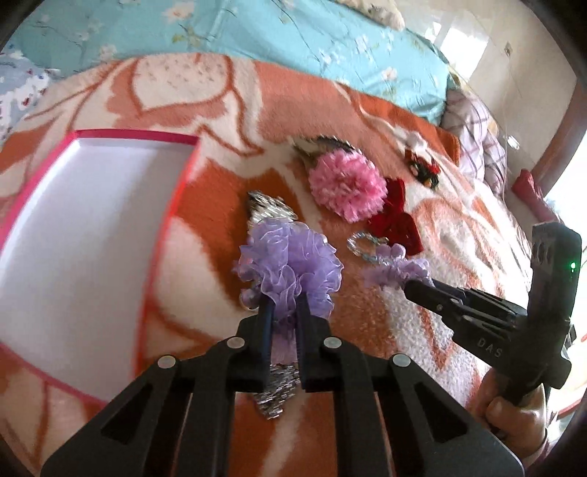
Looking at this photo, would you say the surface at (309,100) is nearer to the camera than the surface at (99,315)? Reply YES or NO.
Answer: NO
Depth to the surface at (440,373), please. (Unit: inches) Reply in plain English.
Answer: 6.1 inches, roughly.
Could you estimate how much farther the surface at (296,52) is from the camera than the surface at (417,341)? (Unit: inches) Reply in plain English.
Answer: Around 8.3 inches deeper.
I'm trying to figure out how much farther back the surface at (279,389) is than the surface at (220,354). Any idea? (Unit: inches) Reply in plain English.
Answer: 3.1 inches.
